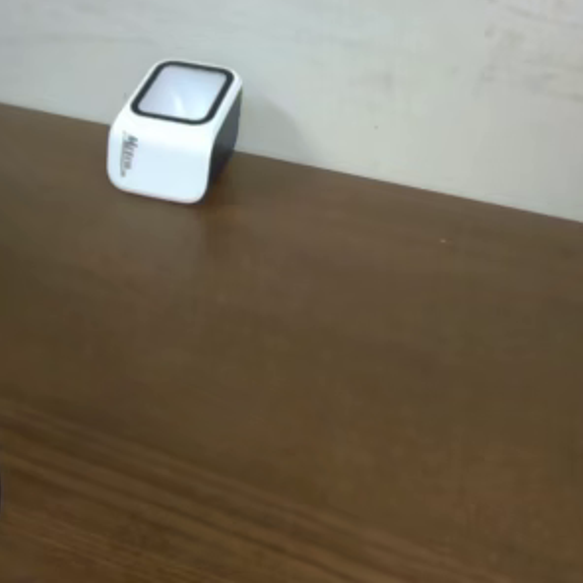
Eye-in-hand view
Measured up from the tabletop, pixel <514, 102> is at 10.0 cm.
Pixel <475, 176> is 2.3 cm above the tabletop.
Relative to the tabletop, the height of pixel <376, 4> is 16.4 cm.
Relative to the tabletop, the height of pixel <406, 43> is 13.4 cm.
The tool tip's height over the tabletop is 17.6 cm.
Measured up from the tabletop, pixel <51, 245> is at 0.0 cm.
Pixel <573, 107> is 10.5 cm above the tabletop.
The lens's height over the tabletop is 25.2 cm.
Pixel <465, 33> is 15.1 cm above the tabletop.
